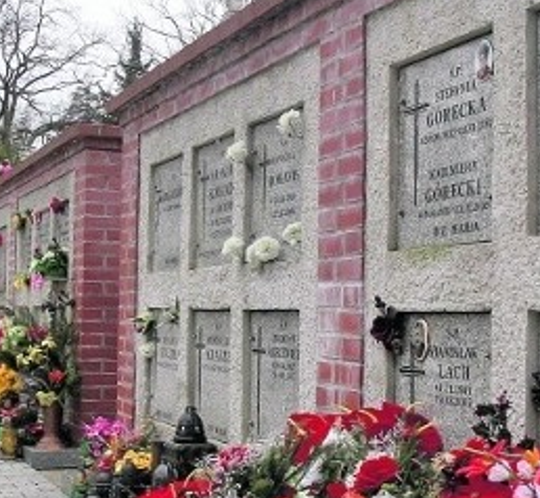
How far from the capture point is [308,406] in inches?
169

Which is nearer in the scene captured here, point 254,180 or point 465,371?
point 465,371

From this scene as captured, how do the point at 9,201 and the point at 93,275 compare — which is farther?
the point at 9,201

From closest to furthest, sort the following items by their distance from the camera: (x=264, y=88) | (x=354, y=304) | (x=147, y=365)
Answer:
(x=354, y=304), (x=264, y=88), (x=147, y=365)

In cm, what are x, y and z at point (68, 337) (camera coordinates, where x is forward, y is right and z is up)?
(755, -144, -63)

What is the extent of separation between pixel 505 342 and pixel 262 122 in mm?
2058

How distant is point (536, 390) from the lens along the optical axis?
2.99 meters

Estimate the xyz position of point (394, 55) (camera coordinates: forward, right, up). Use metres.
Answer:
(3.79, 0.42, 0.67)

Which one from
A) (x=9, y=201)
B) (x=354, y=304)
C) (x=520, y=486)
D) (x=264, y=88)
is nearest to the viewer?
(x=520, y=486)

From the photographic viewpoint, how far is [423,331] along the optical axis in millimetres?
3572

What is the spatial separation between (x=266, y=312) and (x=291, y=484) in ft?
5.25

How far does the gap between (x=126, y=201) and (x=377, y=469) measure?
402 centimetres

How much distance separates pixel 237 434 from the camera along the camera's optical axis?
16.1 feet

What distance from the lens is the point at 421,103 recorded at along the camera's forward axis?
367cm

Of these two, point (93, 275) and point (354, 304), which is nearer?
point (354, 304)

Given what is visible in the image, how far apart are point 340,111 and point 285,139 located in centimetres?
54

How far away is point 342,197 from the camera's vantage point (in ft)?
13.3

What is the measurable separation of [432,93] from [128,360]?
3.38m

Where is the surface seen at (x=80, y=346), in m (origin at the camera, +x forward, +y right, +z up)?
(7.53, -1.34, -0.69)

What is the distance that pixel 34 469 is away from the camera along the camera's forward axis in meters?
7.18

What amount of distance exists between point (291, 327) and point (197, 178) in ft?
4.41

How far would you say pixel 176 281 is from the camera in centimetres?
576

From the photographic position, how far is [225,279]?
5.12 metres
